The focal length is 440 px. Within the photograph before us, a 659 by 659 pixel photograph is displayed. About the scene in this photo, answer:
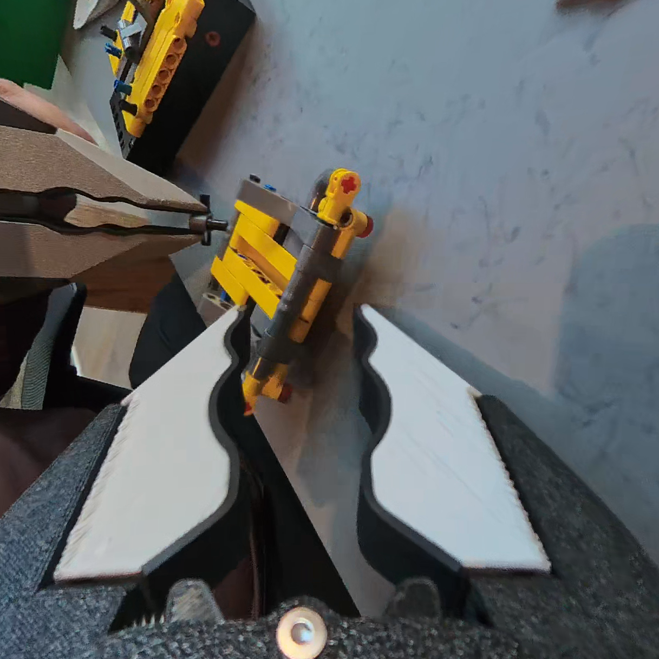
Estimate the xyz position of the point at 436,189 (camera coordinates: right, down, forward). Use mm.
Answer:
(33, -42, 141)

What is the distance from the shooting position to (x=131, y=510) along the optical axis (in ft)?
0.220

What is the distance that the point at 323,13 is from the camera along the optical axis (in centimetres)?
18.5

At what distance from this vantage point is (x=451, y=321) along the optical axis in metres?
0.133

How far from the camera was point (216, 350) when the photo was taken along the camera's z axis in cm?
10.8

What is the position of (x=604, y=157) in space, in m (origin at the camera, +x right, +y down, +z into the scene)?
(0.065, -0.040, 0.112)

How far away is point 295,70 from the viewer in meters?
0.194

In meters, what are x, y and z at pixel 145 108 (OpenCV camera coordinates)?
(-0.094, -0.110, 0.223)

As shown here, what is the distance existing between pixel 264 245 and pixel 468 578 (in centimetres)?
13.1

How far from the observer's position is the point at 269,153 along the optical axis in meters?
0.201

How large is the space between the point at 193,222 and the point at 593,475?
0.583 feet

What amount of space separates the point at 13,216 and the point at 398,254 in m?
0.166

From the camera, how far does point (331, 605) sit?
259 millimetres

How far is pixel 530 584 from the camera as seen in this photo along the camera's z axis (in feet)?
0.199

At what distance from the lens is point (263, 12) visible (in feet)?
0.699
